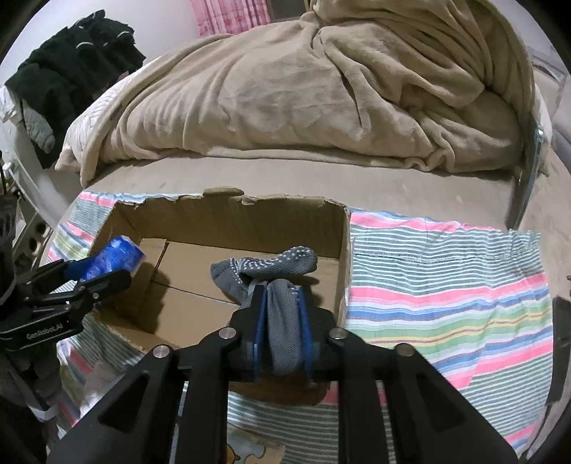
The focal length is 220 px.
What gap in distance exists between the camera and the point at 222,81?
0.304m

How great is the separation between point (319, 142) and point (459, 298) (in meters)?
0.285

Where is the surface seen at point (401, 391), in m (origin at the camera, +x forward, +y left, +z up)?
(0.047, -0.036, -0.048)

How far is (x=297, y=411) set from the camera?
119mm

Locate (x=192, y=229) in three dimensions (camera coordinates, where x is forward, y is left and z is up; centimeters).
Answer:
(20.6, 8.9, 0.5)

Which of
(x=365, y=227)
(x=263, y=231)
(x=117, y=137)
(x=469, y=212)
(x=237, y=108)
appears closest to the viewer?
(x=263, y=231)

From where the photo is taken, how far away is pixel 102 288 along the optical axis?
124 mm

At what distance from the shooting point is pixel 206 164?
38.3 centimetres

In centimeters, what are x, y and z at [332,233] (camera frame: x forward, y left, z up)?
(16.6, -3.8, 0.0)

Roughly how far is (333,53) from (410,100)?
0.138m

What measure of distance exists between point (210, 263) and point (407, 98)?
345 mm

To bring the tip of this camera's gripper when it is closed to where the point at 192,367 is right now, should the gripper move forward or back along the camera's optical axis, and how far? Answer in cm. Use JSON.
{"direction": "back", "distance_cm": 7.2}

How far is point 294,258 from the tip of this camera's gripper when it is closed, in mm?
25

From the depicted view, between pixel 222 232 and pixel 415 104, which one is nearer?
pixel 222 232

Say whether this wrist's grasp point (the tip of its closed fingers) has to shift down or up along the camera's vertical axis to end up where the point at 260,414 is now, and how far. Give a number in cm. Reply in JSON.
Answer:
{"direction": "down", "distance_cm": 9.6}

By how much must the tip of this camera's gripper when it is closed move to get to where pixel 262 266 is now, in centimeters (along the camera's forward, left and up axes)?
(1.9, 1.4, 1.5)

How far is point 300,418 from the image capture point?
4.53 inches

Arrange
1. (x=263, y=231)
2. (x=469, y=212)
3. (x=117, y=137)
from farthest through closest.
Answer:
(x=117, y=137), (x=469, y=212), (x=263, y=231)

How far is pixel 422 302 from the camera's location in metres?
0.159

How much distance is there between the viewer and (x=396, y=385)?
0.051 metres

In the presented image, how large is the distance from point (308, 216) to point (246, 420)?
0.538 feet

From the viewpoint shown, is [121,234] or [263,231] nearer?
[263,231]

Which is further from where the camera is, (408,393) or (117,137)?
(117,137)

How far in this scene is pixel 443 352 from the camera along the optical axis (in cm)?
11.8

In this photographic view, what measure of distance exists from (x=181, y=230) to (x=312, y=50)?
0.331 m

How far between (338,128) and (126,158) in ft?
1.786

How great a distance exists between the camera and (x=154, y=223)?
0.711 ft
